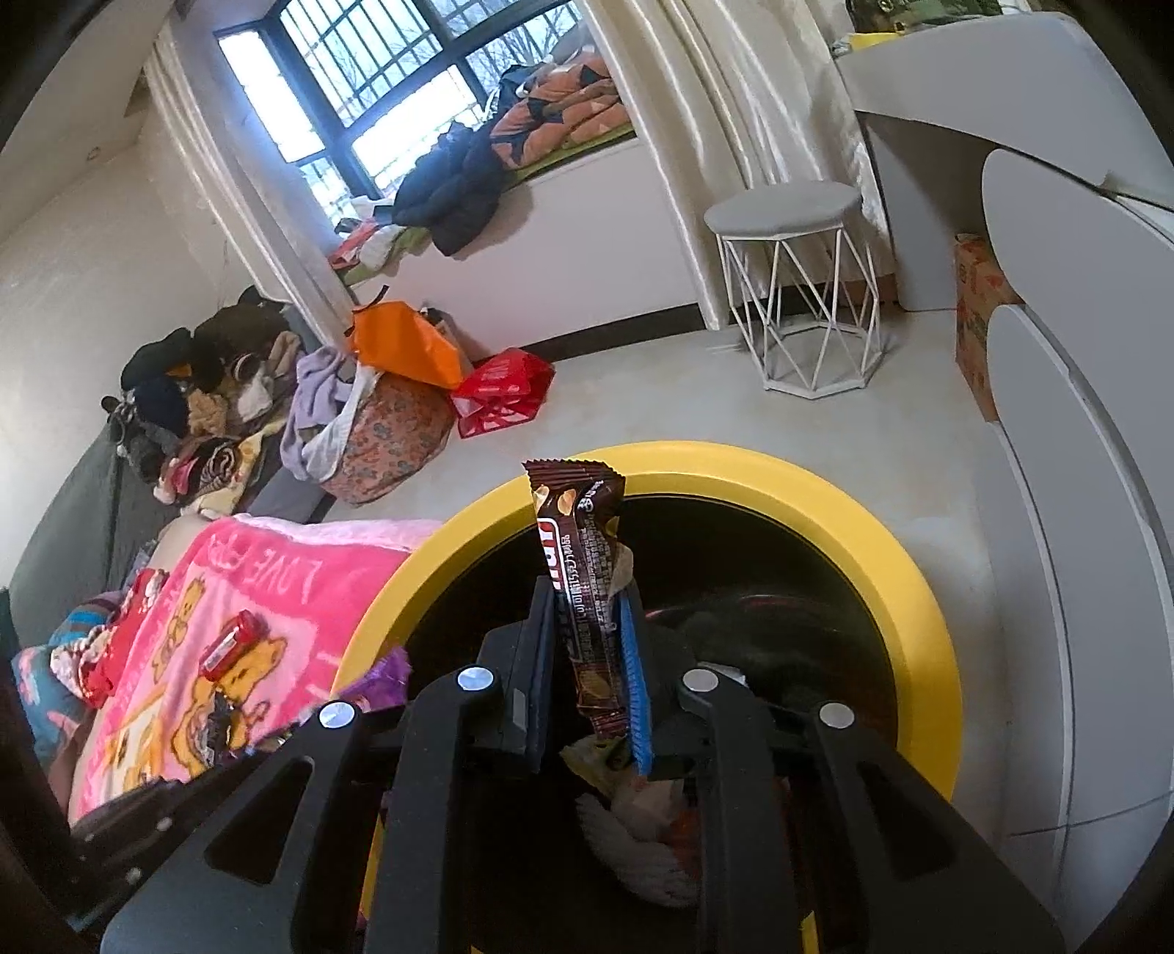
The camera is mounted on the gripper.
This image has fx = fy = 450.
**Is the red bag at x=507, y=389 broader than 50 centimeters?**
no

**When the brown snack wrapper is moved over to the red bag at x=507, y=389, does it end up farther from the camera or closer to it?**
farther

